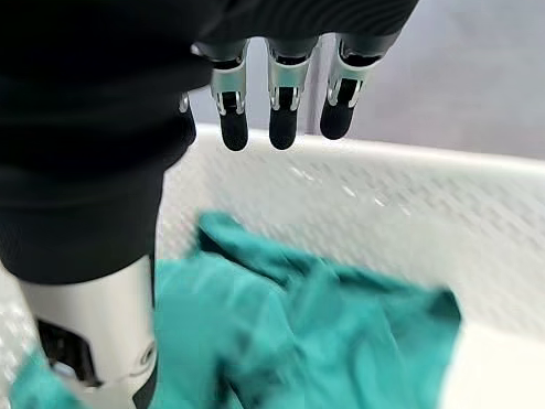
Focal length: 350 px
[INFO] farther from camera (the point at (427, 56) vs the point at (280, 70)): the point at (427, 56)
[INFO] estimated depth of the point at (366, 44): 108mm
[INFO] estimated depth of the point at (142, 310): 70mm
[INFO] real distance the point at (427, 56) to the point at (280, 70): 340mm
